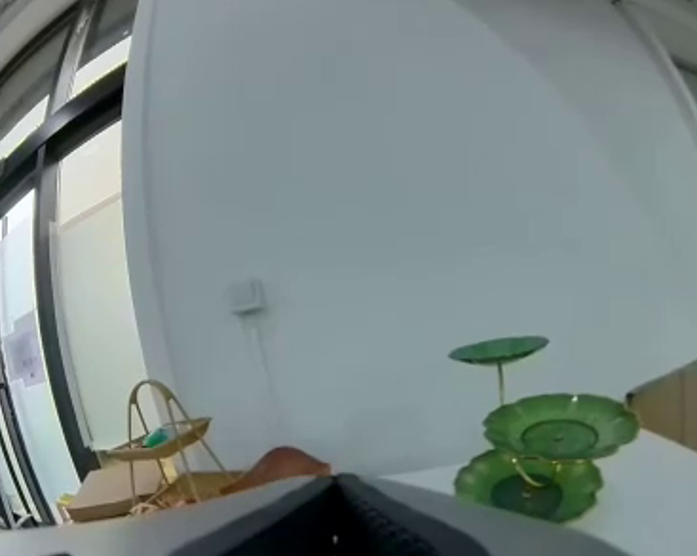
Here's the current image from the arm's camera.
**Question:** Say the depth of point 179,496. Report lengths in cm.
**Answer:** It's 48.6 cm away.

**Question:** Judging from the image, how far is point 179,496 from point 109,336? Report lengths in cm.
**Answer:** Best guess: 98.9 cm.

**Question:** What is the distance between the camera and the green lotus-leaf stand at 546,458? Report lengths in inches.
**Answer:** Its depth is about 9.6 in.

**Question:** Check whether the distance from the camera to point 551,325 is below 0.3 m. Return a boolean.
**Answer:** false

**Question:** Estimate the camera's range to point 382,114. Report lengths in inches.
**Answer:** The camera is 31.4 in from point 382,114.

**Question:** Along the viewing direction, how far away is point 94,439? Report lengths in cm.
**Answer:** The depth is 103.9 cm.

